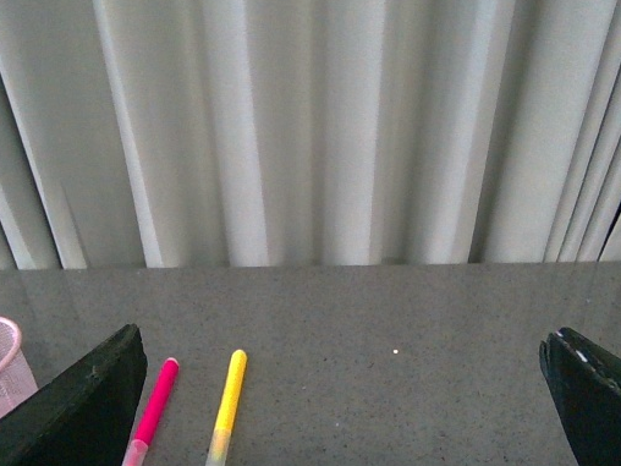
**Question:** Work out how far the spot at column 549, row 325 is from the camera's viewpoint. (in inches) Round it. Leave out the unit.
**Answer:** 22

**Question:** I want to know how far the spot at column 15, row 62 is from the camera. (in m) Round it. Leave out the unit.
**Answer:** 0.50

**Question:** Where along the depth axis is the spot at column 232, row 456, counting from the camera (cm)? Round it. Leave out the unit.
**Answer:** 40

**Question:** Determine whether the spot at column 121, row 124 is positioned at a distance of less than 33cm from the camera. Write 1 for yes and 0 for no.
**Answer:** 0

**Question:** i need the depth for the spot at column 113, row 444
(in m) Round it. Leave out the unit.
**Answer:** 0.09

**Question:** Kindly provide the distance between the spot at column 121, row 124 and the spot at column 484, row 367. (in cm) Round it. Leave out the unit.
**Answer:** 47

